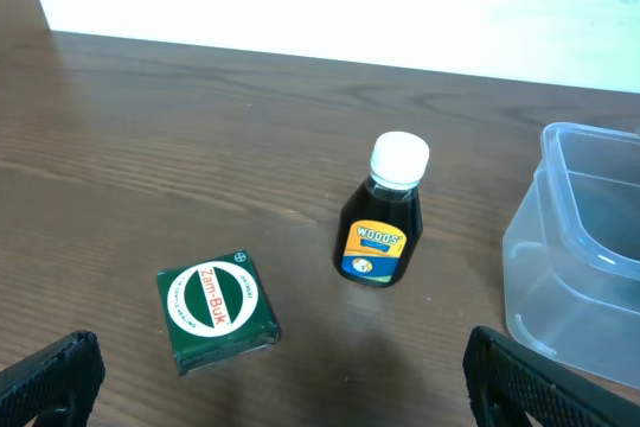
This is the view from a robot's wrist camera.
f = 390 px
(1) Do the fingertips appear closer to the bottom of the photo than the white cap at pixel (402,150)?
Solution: Yep.
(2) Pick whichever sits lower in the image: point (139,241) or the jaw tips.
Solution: In the image, the jaw tips appear lower than point (139,241).
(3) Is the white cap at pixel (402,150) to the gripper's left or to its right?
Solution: Easy: right.
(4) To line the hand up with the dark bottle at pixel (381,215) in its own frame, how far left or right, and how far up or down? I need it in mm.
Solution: Move the gripper 66 millimetres right and 32 millimetres down.
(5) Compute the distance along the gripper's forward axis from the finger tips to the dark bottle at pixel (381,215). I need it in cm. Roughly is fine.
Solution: Around 14 centimetres forward.
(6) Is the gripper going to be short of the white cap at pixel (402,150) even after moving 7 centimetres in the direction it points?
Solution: Yep
